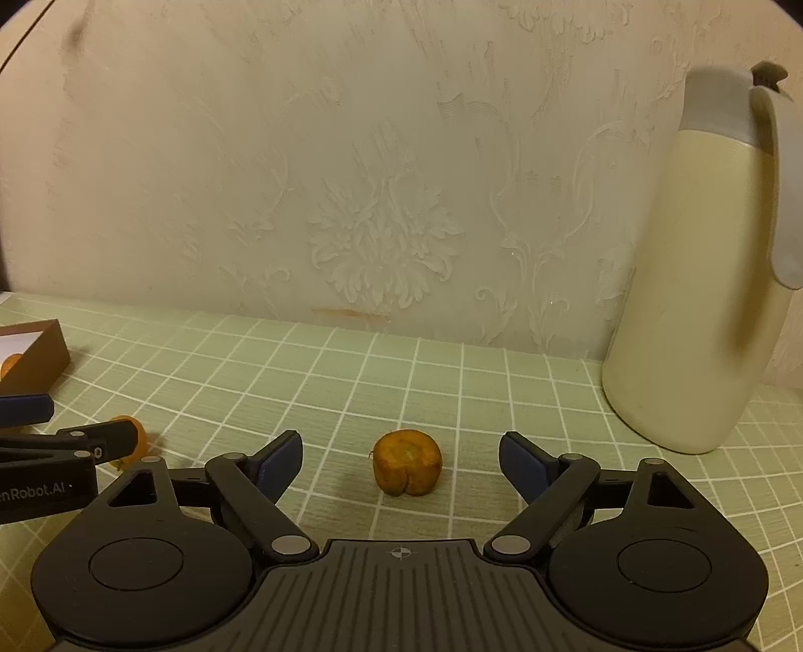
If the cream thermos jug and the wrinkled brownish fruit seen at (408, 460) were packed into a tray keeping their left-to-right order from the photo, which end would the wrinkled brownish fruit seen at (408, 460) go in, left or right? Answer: Left
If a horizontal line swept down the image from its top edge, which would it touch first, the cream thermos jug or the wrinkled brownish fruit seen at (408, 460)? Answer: The cream thermos jug
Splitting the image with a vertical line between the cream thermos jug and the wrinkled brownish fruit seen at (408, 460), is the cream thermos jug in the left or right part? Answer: Right
